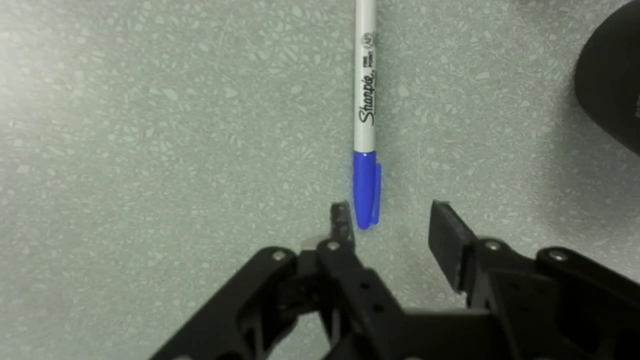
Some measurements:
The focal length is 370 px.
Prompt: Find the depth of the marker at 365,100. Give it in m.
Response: 0.204 m.

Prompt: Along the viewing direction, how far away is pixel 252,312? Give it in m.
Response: 0.095 m.

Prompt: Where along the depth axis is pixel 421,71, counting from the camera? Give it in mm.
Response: 202 mm.

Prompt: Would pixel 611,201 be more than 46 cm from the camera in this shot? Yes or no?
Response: No.

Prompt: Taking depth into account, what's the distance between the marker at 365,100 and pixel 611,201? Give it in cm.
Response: 18.1 cm.

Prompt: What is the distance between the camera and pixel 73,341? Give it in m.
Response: 0.292 m.

